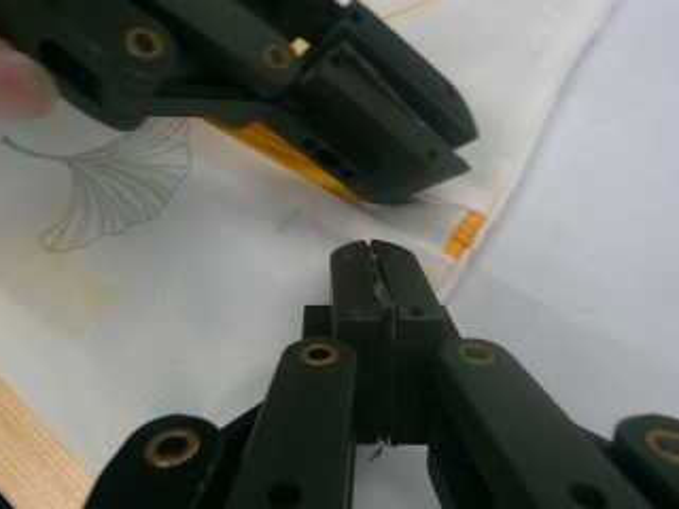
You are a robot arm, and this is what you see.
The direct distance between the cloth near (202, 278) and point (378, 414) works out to 2.9 inches.
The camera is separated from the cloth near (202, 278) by 5.1 inches.
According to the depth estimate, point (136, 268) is 5.3 inches from the camera.
